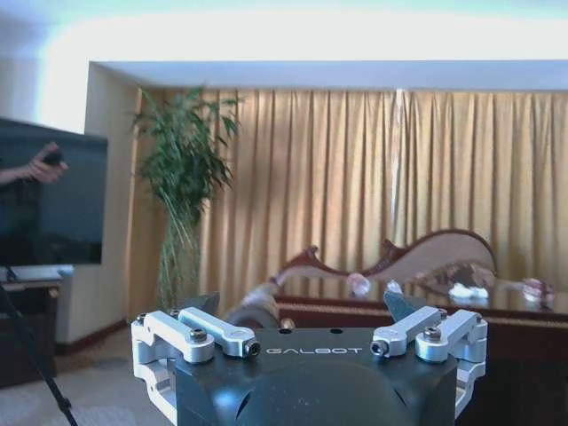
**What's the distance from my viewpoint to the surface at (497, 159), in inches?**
Approximately 123.6 inches.

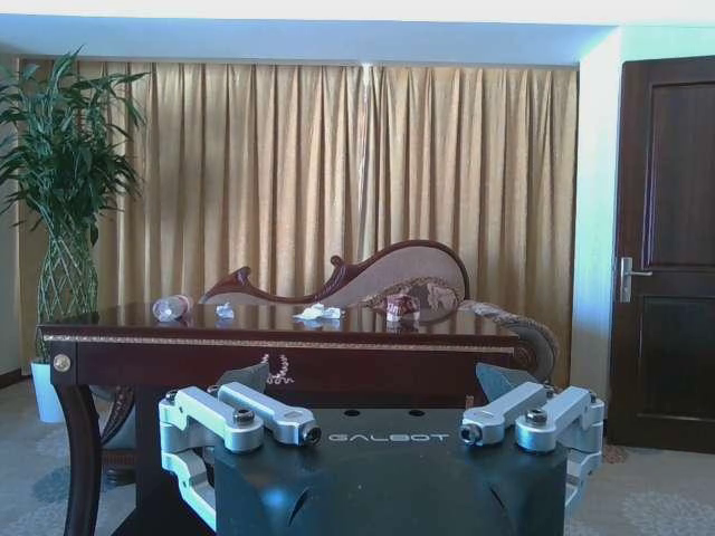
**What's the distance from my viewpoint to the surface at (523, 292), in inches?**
Approximately 124.2 inches.

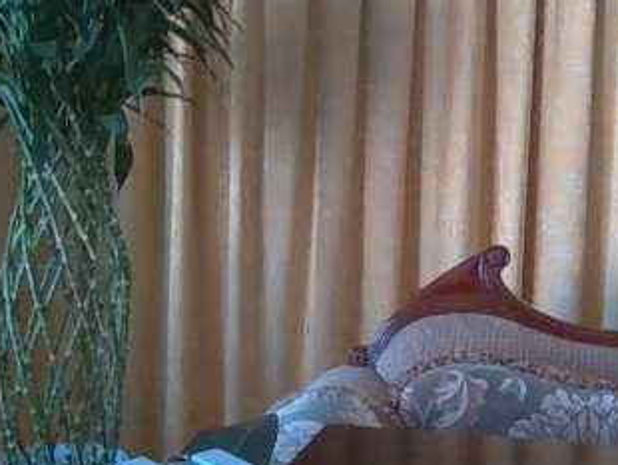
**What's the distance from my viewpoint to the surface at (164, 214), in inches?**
Approximately 101.3 inches.

